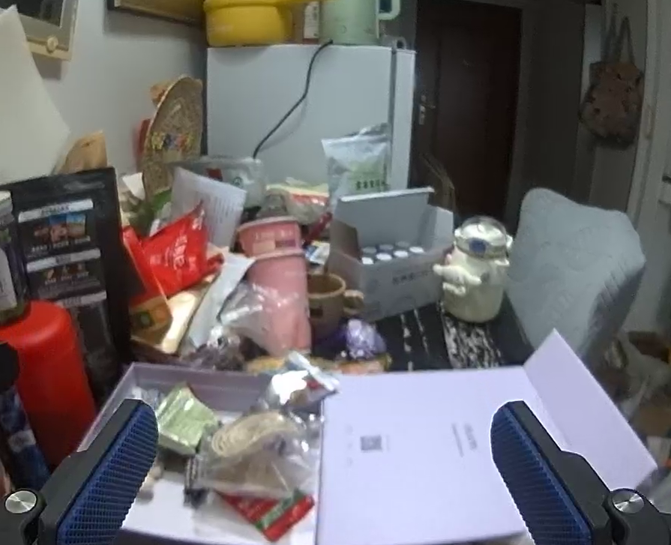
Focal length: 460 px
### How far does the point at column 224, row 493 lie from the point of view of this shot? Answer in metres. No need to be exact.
From the lens, the point at column 224, row 493 is about 0.38m away.

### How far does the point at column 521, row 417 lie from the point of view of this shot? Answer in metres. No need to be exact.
From the lens, the point at column 521, row 417 is about 0.10m away.

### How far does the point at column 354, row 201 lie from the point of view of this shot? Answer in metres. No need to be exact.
From the lens, the point at column 354, row 201 is about 0.70m away.

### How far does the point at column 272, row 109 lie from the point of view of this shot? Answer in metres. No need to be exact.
From the lens, the point at column 272, row 109 is about 1.06m away.

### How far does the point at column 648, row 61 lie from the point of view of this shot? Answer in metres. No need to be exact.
From the lens, the point at column 648, row 61 is about 1.45m away.

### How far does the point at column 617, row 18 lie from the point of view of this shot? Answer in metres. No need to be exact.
From the lens, the point at column 617, row 18 is about 1.76m away.

